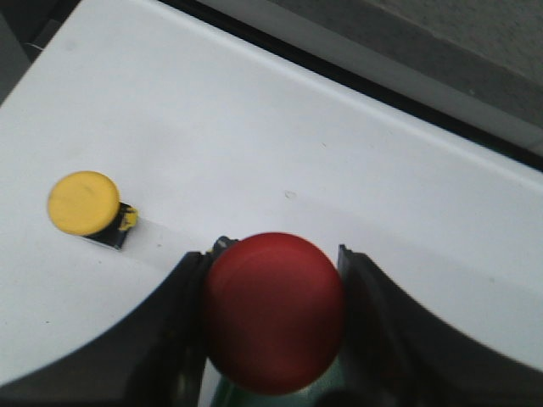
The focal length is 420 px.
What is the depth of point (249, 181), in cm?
33.2
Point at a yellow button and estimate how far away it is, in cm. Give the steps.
Position in the image: (83, 203)
Opposite edges: (83, 171), (83, 235)
Apparent size = 235 - 171 = 64 px
True size: about 3.6 cm
Depth = focal length * true size / apparent size = 420 * 3.6 / 64 = 23.6 cm
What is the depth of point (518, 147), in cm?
37.6
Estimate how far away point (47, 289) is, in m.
0.284
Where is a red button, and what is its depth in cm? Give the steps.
Position in the image: (274, 304)
Opposite edges: (203, 313), (344, 313)
Apparent size = 344 - 203 = 141 px
True size: about 3.6 cm
Depth = focal length * true size / apparent size = 420 * 3.6 / 141 = 10.7 cm
